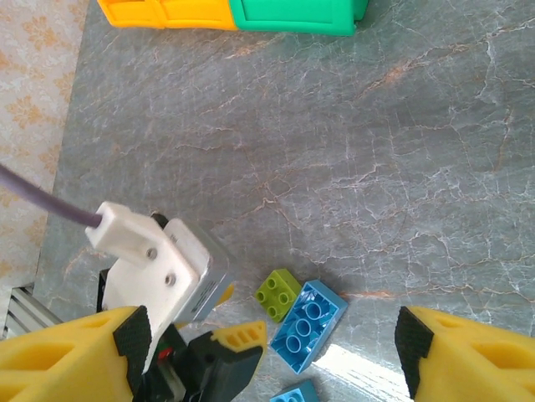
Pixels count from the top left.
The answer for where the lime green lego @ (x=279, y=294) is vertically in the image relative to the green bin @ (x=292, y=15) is down.
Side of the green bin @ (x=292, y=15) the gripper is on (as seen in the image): left
